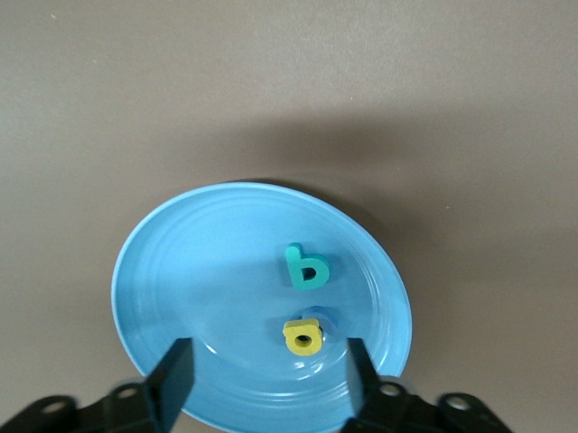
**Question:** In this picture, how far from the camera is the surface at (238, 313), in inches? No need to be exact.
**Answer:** Close to 10 inches.

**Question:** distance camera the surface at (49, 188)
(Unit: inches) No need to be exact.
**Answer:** Depth: 9 inches.

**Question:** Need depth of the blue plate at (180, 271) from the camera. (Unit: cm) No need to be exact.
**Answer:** I'd estimate 24 centimeters.

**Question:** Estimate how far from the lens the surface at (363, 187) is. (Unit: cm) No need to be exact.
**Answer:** I'd say 21 centimeters.

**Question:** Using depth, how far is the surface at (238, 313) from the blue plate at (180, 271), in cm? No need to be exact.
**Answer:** 5 centimeters or so.

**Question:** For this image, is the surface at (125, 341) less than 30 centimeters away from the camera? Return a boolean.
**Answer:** true

